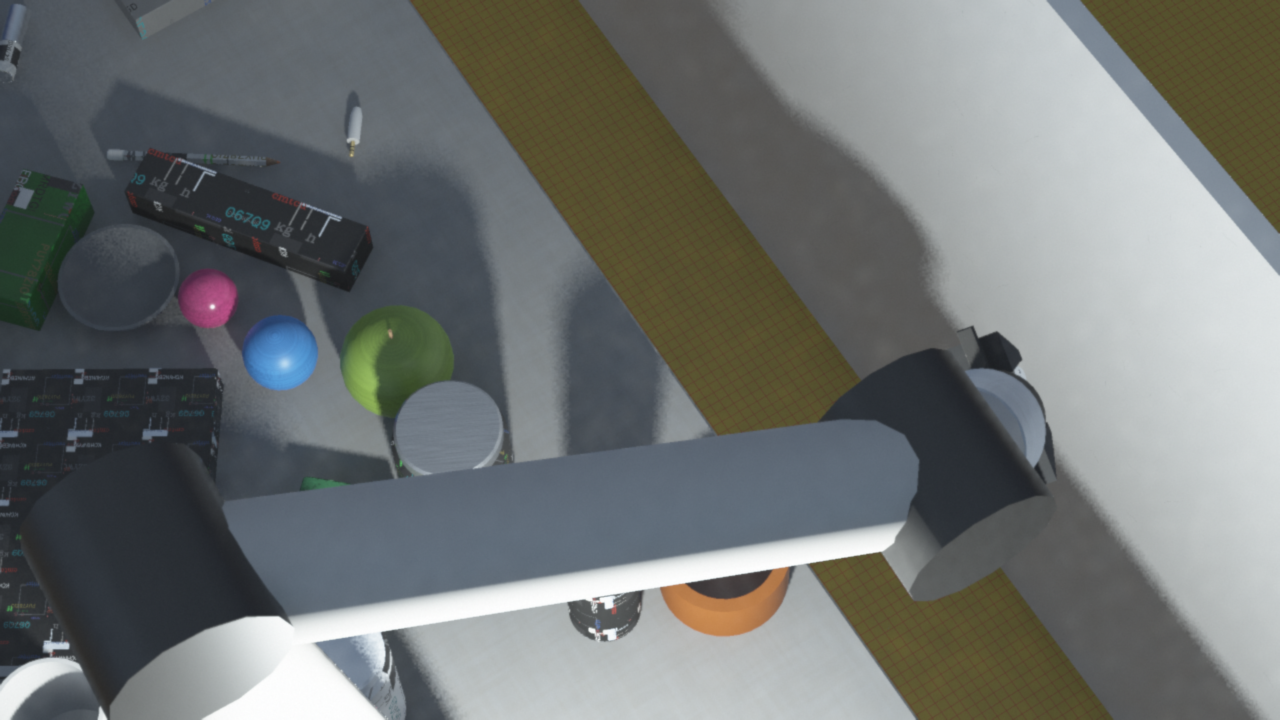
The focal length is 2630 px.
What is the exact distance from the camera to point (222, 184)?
204.0cm

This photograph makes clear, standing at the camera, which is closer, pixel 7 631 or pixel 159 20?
pixel 7 631

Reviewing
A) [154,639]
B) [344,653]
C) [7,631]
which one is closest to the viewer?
[154,639]

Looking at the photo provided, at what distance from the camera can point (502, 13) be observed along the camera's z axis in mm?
2902

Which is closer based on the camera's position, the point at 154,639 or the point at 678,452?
the point at 154,639

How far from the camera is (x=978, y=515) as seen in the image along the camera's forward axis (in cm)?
136.8

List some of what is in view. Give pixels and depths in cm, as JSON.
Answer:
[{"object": "bowl", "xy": [118, 277], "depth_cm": 203.9}, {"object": "box", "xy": [38, 243], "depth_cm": 200.7}]

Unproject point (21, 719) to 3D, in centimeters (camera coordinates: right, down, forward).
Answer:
(-43.2, 25.1, 183.6)

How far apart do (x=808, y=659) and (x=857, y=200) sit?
651 mm

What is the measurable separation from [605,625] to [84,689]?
1.204ft

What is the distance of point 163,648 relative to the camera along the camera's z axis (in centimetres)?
117.2

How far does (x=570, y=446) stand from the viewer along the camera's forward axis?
1.969 m

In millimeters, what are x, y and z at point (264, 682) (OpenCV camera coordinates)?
(-186, 160, 1304)

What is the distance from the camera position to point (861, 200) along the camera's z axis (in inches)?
95.01

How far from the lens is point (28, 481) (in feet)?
6.344

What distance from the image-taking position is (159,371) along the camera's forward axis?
197.3cm

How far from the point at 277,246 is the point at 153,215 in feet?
0.376

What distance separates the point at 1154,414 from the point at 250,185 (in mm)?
728
